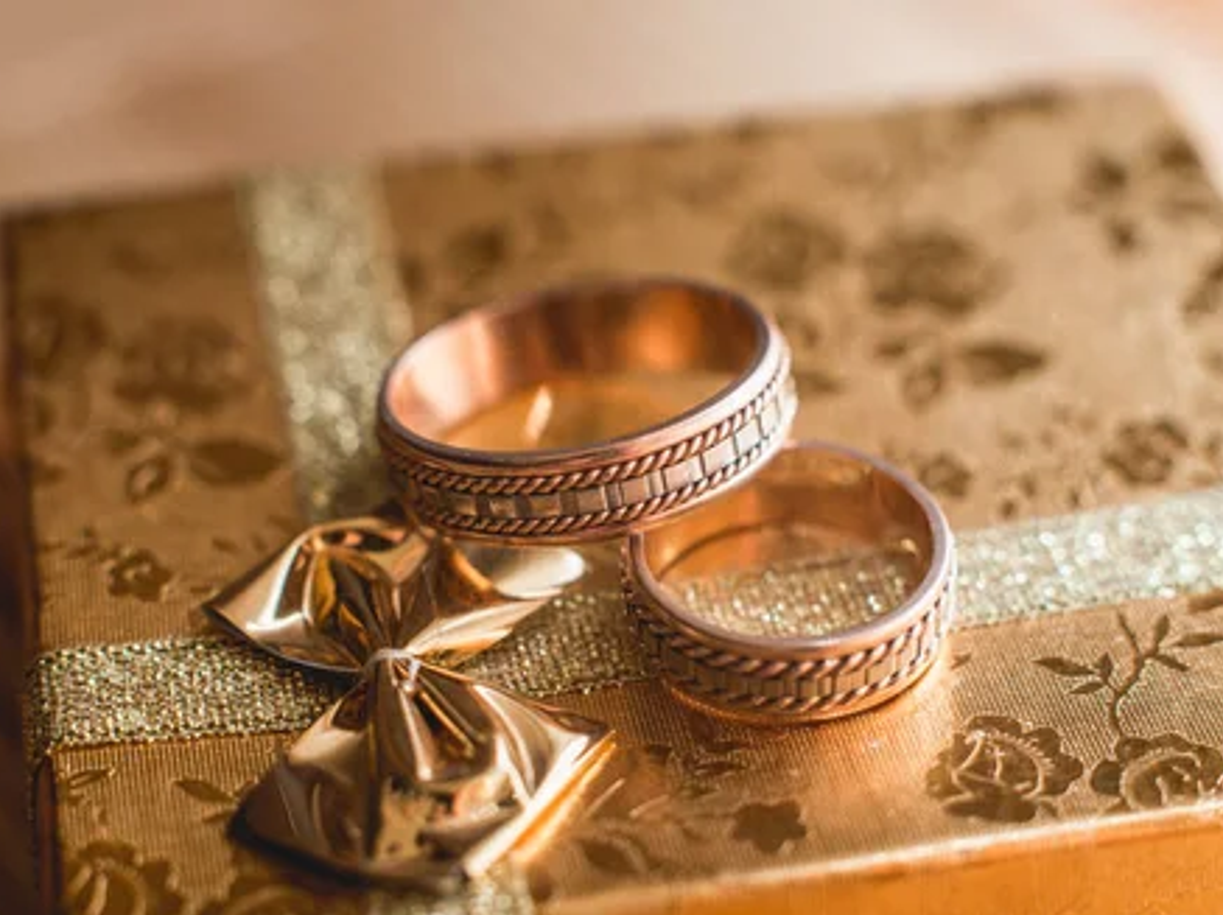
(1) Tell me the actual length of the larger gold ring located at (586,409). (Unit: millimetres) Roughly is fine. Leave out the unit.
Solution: 23
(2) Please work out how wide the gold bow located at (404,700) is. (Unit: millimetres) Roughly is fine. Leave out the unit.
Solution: 19
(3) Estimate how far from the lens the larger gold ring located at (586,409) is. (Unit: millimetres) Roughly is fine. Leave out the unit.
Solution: 181
